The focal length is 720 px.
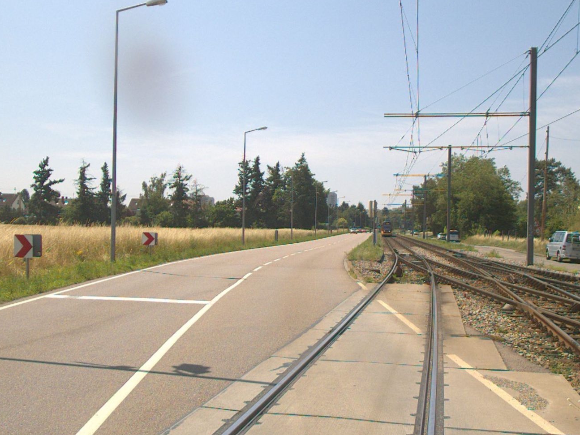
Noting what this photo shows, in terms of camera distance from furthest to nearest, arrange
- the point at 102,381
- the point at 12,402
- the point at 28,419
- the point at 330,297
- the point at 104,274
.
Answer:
1. the point at 104,274
2. the point at 330,297
3. the point at 102,381
4. the point at 12,402
5. the point at 28,419

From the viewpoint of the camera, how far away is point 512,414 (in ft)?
20.7

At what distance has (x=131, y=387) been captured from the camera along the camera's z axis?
22.9ft

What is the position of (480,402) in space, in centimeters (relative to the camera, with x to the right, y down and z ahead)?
(175, 162, 667)

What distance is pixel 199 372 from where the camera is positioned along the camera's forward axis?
772 centimetres

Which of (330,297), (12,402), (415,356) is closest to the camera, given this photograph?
(12,402)

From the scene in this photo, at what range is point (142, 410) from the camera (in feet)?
20.2

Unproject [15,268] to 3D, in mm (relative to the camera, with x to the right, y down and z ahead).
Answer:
(-6976, 1240, 18232)

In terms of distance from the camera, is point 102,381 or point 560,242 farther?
point 560,242

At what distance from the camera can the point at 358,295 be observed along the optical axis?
55.6ft

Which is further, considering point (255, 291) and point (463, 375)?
point (255, 291)

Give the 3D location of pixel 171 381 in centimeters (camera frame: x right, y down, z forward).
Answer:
(-120, 158, 729)

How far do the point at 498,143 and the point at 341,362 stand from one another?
31.6m

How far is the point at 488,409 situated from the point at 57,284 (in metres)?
12.5

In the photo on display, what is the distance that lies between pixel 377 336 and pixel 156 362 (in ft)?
12.2

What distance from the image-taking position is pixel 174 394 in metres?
6.79

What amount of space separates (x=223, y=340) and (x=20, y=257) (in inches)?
333

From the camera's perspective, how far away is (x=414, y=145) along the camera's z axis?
38591 mm

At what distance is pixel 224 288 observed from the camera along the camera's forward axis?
58.6ft

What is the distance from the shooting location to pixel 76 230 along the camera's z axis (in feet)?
80.4

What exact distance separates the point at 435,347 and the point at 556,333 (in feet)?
11.2

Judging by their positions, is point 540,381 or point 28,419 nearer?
point 28,419

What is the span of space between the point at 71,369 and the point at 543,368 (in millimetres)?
5284
